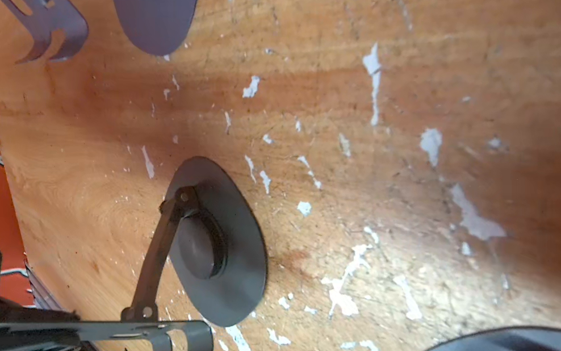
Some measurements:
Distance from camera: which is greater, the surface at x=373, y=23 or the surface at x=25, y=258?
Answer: the surface at x=25, y=258
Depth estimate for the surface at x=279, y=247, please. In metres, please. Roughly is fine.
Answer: 0.17 m
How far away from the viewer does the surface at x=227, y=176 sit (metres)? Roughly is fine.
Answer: 0.18 m
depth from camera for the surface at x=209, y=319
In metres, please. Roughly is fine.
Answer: 0.21 m
